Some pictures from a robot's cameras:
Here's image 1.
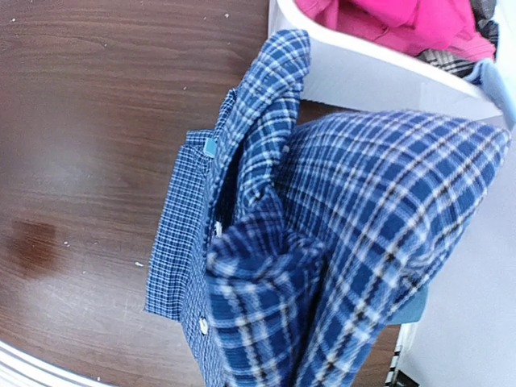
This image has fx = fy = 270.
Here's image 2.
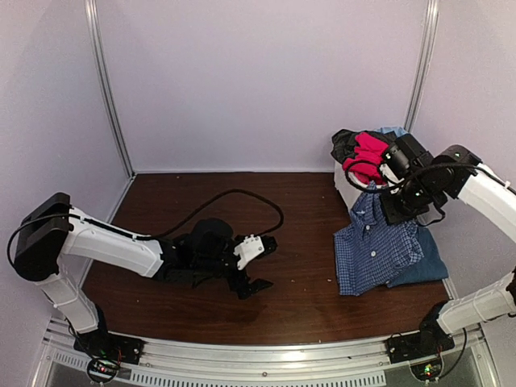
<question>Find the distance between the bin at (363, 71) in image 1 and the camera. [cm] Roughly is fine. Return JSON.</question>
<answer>{"answer_cm": 21}</answer>
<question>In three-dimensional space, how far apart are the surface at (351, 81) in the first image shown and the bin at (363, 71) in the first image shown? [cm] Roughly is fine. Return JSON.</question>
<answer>{"answer_cm": 3}</answer>
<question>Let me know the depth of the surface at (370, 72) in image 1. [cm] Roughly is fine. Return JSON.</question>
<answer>{"answer_cm": 21}</answer>
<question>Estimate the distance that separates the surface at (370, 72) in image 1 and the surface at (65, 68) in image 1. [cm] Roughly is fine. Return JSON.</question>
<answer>{"answer_cm": 40}</answer>
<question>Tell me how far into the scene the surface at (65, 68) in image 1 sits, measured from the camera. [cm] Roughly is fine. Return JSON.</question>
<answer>{"answer_cm": 30}</answer>
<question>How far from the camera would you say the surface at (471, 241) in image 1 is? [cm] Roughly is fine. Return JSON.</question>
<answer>{"answer_cm": 31}</answer>
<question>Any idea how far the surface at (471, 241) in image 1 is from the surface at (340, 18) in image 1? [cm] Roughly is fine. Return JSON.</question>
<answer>{"answer_cm": 34}</answer>
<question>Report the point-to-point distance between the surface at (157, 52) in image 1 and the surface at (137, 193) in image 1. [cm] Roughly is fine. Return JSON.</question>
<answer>{"answer_cm": 19}</answer>
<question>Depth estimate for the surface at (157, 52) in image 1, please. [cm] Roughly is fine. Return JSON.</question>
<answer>{"answer_cm": 32}</answer>
